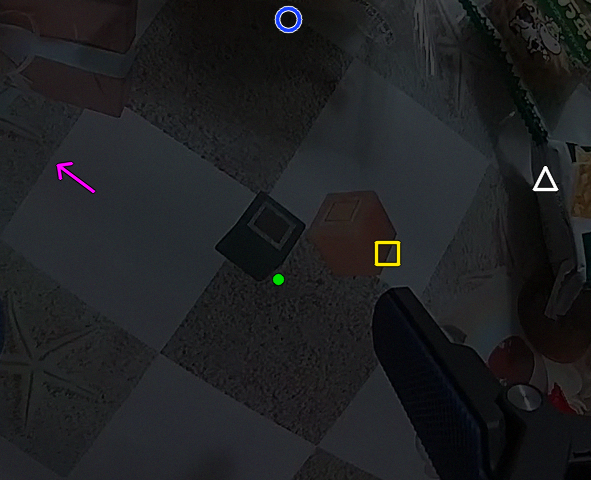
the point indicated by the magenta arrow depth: 15 cm.
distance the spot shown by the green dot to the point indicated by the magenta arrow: 8 cm.
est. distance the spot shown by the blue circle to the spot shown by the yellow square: 9 cm.
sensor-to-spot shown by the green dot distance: 17 cm.
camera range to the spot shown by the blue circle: 17 cm.
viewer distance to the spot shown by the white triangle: 18 cm.
